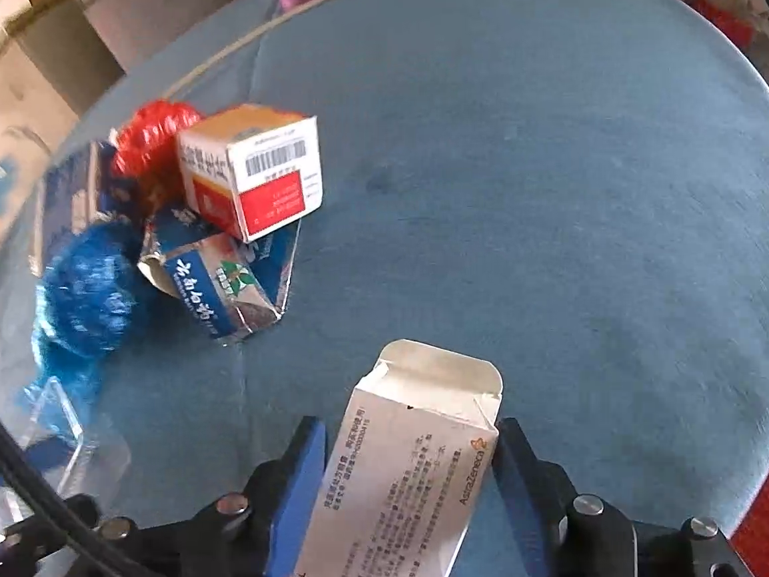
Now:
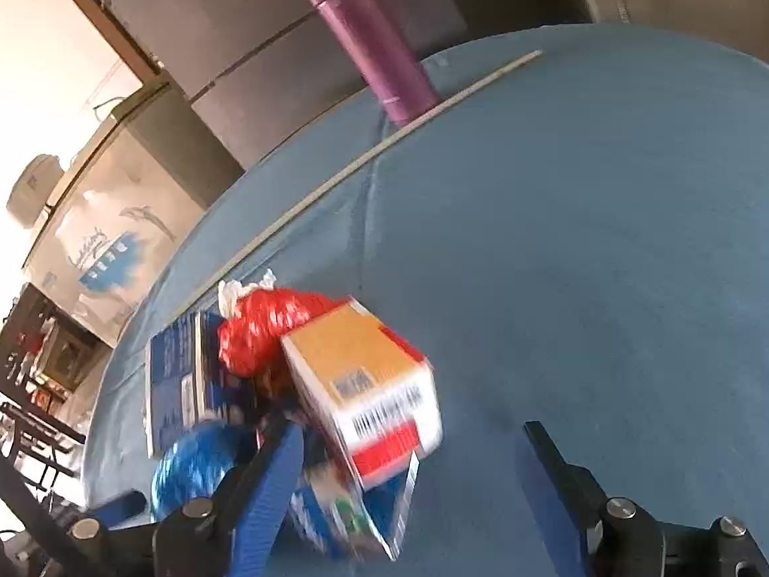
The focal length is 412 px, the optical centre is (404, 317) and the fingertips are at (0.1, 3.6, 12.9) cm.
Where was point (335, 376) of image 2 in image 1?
[229, 132]
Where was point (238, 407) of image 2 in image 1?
[127, 216]
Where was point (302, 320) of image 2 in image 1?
[196, 121]
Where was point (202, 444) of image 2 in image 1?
[91, 237]
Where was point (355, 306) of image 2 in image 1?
[246, 106]
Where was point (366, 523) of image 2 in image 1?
[253, 282]
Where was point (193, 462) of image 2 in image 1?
[79, 253]
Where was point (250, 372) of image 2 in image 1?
[144, 173]
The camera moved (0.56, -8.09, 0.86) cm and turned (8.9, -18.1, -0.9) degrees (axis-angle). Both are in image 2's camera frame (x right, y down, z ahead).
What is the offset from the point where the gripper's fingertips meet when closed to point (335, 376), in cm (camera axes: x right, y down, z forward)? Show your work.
Same point in image 1: (229, 132)
Lens distortion: too large to triangulate
Depth by eye ≈ 17.0 cm
Right of the camera = (x - centre x) × depth / focal length = (335 - 404) × 17.0 / 412 = -2.8 cm
Down from the camera = (y - centre y) × depth / focal length = (376 - 317) × 17.0 / 412 = 2.4 cm
Offset = (right, down, depth) - fingertips = (-2.8, 2.4, 17.0) - (0.1, 3.6, 12.9) = (-2.9, -1.2, 4.1) cm
Would the fingertips close on that exact spot? no
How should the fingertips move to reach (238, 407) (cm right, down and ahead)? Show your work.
Same point in image 1: (127, 216)
Lens distortion: too large to triangulate
Depth by eye ≈ 22.6 cm
Right of the camera ≈ -9.8 cm
Down from the camera ≈ 5.3 cm
Offset = (right, down, depth) - fingertips = (-9.8, 5.3, 22.6) - (0.1, 3.6, 12.9) = (-9.9, 1.7, 9.7) cm
Would the fingertips close on that exact spot? no
